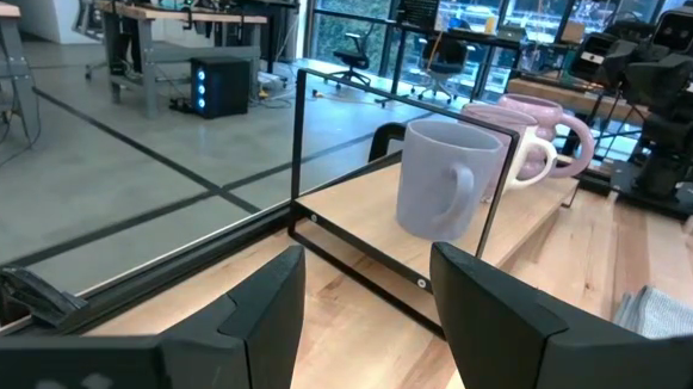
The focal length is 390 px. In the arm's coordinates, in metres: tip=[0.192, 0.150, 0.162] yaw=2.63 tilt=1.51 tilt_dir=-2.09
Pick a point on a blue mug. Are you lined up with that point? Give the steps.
Blue mug: at (446, 179)
Going straight down, the gripper lands: below the image
Gap right in the image ≈ 0.096 m
Gap up in the image ≈ 0.215 m
Image right, in the arm's axes = (cos(yaw), sin(yaw)) = (cos(2.63), sin(2.63)) = (-0.872, 0.490)
Image up, in the arm's axes = (-sin(yaw), cos(yaw)) = (-0.490, -0.872)
Move = gap right * image right + gap up * image up = 0.096 * (-0.872, 0.490) + 0.215 * (-0.490, -0.872) = (-0.189, -0.140) m
New position = tip + move = (0.192, 0.150) + (-0.189, -0.140) = (0.003, 0.010) m
Distance to move = sqrt((-0.189)^2 + (-0.140)^2) = 0.235 m
Lined up (within 0.02 m)? 0.235 >= 0.02, so no
